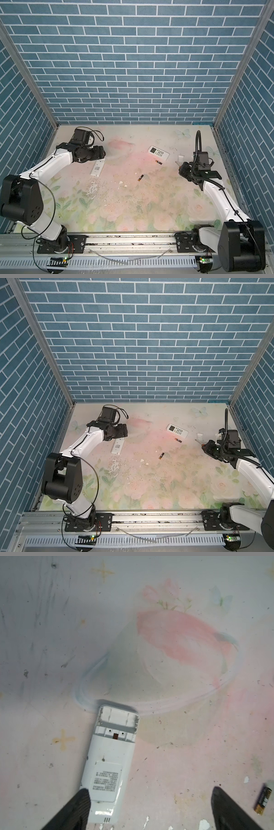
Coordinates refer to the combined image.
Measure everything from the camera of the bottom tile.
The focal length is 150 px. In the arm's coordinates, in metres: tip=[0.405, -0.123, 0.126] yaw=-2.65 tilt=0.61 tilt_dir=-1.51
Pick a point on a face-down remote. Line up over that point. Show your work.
Face-down remote: pixel (111, 757)
Where the gripper would land: (123, 756)
Error right in the picture ~ -0.016 m
Error up in the picture ~ 0.000 m
Picture right, in the arm's axes = (cos(yaw), sin(yaw)) = (cos(-2.65), sin(-2.65)) = (-0.882, -0.472)
Picture up, in the arm's axes = (-sin(yaw), cos(yaw)) = (0.472, -0.882)
Move = error right * picture right + error up * picture up = -0.016 * (-0.882, -0.472) + 0.000 * (0.472, -0.882) = (0.014, 0.008) m
Goal = tip + move = (0.405, -0.123) + (0.014, 0.008) = (0.419, -0.115) m
Length of the move = sqrt(0.014**2 + 0.008**2) = 0.016 m
Lined up already (within 0.02 m)? 0.016 < 0.02, so yes
